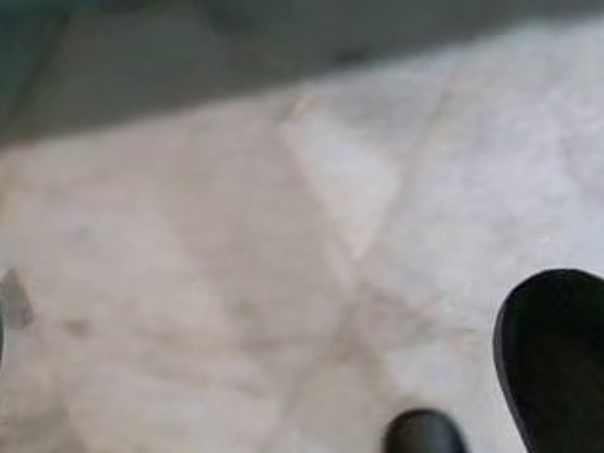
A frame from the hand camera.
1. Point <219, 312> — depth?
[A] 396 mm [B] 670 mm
[B] 670 mm
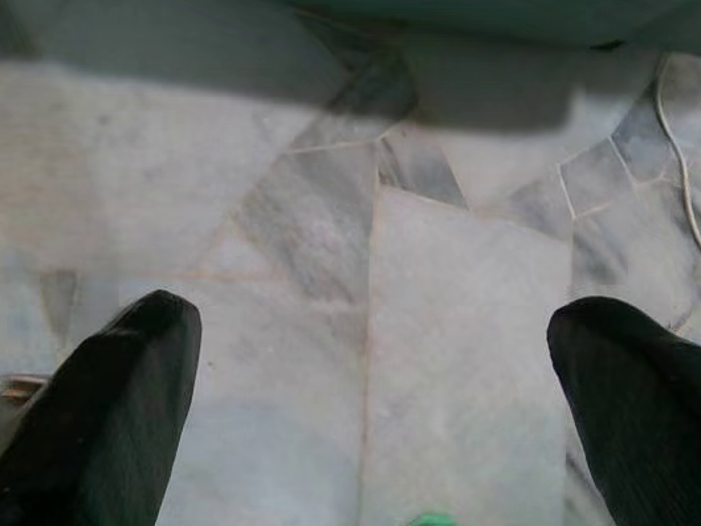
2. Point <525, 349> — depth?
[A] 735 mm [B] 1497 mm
[A] 735 mm
